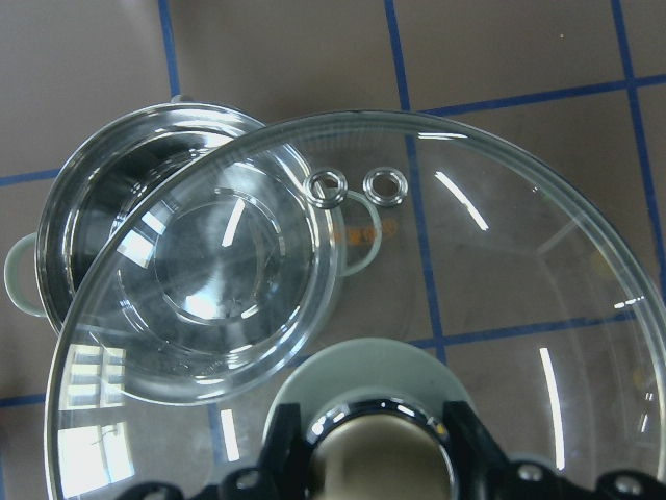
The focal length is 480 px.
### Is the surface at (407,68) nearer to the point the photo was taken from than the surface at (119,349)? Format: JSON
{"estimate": false}

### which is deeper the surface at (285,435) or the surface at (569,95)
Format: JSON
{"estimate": "surface at (569,95)"}

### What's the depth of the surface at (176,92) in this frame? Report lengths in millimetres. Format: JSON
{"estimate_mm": 511}

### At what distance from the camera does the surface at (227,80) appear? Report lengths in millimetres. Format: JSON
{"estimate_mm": 509}

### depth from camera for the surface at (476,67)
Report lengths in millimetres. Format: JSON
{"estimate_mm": 501}

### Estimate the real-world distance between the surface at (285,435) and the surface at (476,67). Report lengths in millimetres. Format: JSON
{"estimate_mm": 468}

